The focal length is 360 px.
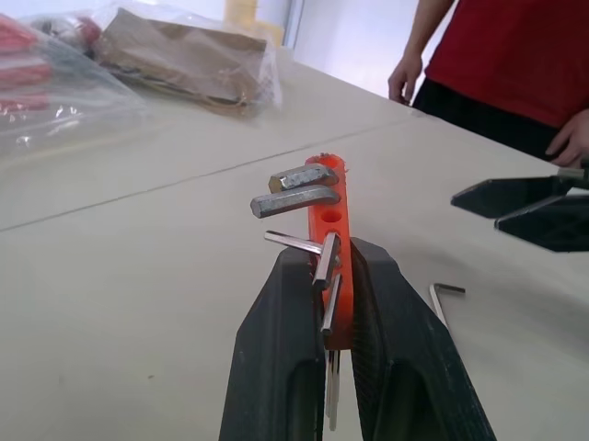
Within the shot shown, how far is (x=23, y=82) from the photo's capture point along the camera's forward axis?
30.1 cm

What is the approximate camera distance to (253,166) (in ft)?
1.100

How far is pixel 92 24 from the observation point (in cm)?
44.9

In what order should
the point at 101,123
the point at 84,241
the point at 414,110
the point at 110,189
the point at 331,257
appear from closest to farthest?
the point at 331,257, the point at 84,241, the point at 110,189, the point at 101,123, the point at 414,110

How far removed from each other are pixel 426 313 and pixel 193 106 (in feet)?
1.392

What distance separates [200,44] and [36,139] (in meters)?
0.254

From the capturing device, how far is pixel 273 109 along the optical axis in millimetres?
496

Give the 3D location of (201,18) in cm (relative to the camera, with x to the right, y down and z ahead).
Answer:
(-13.4, -29.0, 50.9)

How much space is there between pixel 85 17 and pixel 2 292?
42.3 centimetres

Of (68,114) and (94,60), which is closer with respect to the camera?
(68,114)

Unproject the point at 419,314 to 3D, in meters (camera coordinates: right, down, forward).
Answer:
(0.023, 0.017, 0.067)

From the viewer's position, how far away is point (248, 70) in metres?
0.437

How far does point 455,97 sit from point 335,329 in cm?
84.6

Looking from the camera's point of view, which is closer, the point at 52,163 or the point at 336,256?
the point at 336,256

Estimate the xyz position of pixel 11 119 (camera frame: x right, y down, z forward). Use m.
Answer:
(-0.228, -0.083, 0.286)

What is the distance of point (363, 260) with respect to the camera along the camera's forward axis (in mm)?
82

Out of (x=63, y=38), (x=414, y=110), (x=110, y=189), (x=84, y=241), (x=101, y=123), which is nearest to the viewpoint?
(x=84, y=241)

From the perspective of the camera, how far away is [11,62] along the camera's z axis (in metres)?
0.294

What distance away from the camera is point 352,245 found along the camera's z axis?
9.2 cm

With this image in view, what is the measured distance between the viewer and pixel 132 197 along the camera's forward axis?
0.253m

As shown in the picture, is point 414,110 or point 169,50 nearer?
point 169,50

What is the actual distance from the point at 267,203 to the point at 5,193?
0.231m

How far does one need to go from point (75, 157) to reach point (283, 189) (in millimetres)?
262
